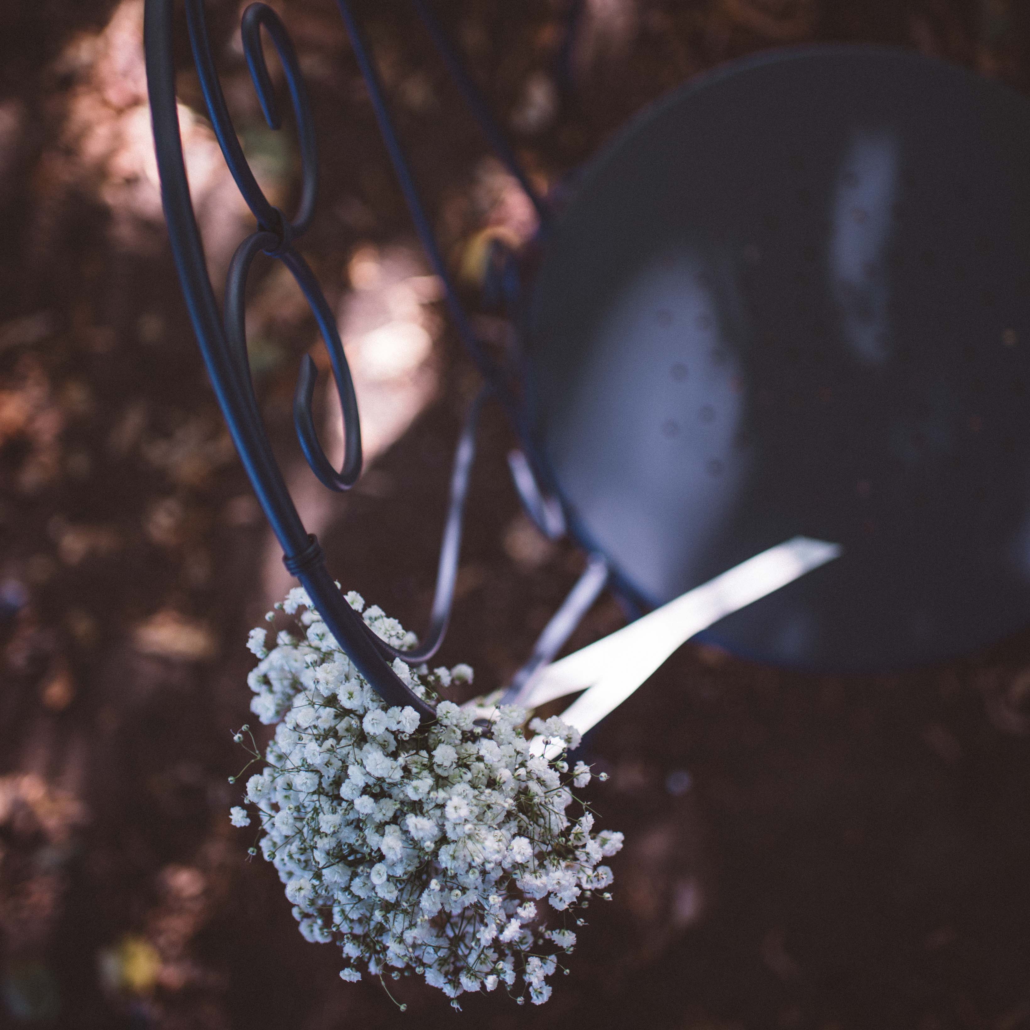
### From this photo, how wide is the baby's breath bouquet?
6.8 inches

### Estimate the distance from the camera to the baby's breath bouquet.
13.0 inches

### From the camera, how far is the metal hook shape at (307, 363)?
14.0 inches

